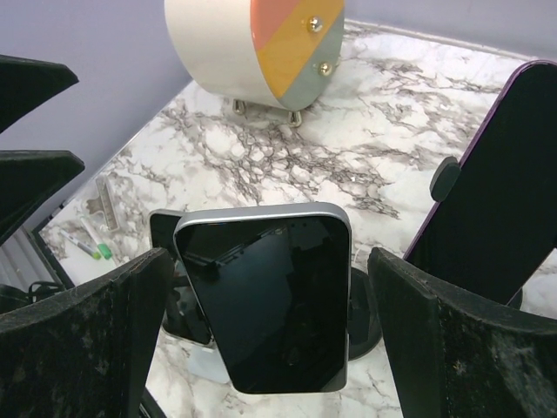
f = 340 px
Question: How big is the sideways gap from the hand to the small phone at pixel <184, 321>, and which way? I need it in centimetres.
Answer: 9.9 cm left

Question: Would the gripper still be short of the small phone at pixel <184, 321> after advancing 5 cm in the direction it points? (yes/no)
Answer: yes

